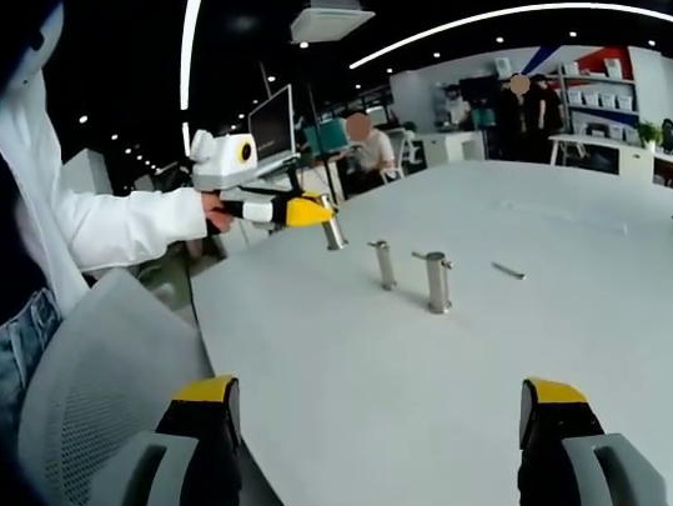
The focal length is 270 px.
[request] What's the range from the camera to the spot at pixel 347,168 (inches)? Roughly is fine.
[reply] 101 in.
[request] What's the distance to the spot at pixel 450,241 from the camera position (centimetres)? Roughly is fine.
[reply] Around 40 cm.
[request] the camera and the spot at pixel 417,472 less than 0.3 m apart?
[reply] yes
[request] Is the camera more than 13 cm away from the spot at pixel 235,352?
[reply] yes
